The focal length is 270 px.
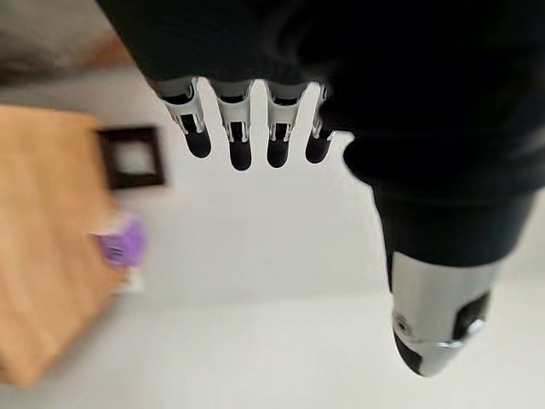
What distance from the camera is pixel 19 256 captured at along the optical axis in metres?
0.41

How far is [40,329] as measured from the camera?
0.45m

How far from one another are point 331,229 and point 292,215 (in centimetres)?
12.2

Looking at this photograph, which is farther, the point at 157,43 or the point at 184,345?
the point at 184,345

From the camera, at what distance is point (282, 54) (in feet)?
0.20

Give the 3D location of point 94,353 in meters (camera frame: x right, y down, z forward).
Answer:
(-0.469, 0.341, 0.684)

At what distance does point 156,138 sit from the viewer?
66.5 centimetres

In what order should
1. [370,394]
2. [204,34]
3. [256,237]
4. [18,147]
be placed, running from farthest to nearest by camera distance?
[256,237], [370,394], [18,147], [204,34]

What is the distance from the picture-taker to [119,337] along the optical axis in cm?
72.3

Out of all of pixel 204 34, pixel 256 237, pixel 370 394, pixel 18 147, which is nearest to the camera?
pixel 204 34

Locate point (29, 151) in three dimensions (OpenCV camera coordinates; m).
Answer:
(-0.407, -0.112, 0.435)

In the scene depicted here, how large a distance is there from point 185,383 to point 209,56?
2.306 feet

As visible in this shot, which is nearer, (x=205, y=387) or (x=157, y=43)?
(x=157, y=43)

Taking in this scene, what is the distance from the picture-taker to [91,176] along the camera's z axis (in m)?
0.61

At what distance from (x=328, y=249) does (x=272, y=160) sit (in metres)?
0.63

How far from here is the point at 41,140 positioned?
18.12 inches

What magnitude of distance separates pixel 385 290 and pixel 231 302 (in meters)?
0.49

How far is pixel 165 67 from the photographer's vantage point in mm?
74

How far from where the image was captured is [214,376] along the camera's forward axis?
24.28 inches

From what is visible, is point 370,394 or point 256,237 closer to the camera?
point 370,394

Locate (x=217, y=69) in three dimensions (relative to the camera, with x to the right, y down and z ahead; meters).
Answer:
(-0.016, -0.040, 0.072)

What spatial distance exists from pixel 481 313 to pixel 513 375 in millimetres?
740

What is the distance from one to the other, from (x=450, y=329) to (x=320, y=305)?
0.75 metres
